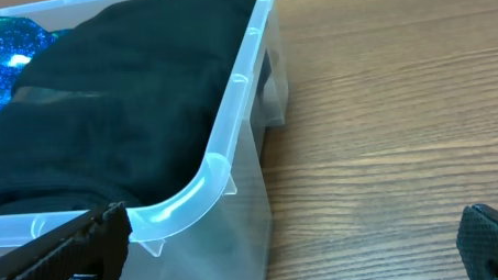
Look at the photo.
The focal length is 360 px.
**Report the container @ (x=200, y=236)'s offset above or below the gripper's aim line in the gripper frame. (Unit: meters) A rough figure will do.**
Down: 0.06 meters

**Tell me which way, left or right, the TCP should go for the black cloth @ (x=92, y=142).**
Left

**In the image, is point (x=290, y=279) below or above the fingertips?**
Below

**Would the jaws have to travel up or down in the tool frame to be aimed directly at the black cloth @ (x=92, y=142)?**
Down

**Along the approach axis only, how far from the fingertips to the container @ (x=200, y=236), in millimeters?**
52 millimeters

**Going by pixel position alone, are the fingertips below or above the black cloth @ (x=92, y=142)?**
Below

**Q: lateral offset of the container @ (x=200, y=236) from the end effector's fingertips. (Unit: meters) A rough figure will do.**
Left: 0.04 meters

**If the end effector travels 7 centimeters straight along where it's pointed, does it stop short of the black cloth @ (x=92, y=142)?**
Yes

